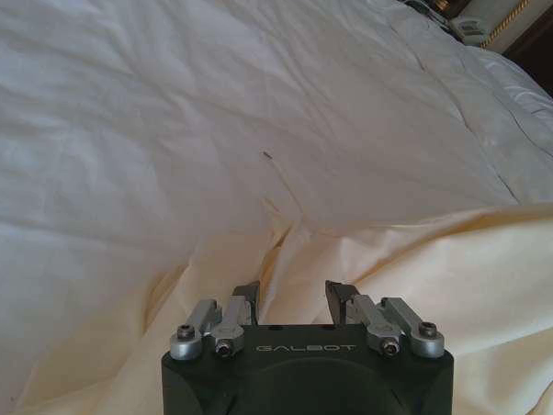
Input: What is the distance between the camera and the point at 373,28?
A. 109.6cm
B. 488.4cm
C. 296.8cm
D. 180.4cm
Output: A
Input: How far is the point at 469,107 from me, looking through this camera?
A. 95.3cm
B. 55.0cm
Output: A
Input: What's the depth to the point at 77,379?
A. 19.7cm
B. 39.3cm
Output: A
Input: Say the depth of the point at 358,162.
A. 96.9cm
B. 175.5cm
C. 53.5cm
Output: C
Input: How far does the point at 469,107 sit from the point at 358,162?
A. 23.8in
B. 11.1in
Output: A
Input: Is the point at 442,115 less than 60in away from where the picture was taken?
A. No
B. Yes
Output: B
